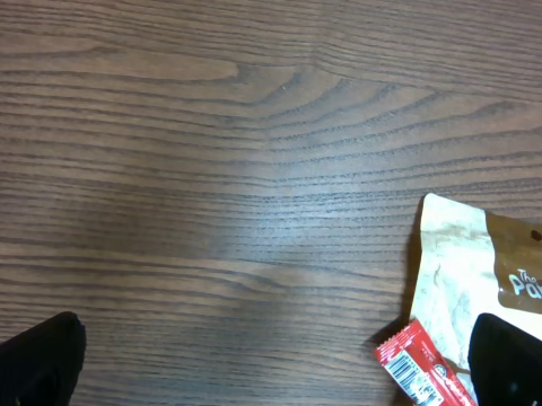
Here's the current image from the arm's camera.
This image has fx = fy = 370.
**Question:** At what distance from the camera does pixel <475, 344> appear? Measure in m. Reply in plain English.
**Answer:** In camera coordinates, pixel <475, 344> has a depth of 0.085 m.

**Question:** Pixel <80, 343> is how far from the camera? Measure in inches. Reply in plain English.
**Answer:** The camera sees pixel <80, 343> at a depth of 3.7 in.

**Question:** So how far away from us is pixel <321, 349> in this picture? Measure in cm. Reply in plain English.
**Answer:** The camera sees pixel <321, 349> at a depth of 22.3 cm.

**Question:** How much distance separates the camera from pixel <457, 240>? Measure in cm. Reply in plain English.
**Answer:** Pixel <457, 240> sits 22.2 cm from the camera.

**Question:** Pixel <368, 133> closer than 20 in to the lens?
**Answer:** Yep

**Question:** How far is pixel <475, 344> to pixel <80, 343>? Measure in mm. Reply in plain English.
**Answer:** The Euclidean distance from pixel <475, 344> to pixel <80, 343> measures 97 mm.

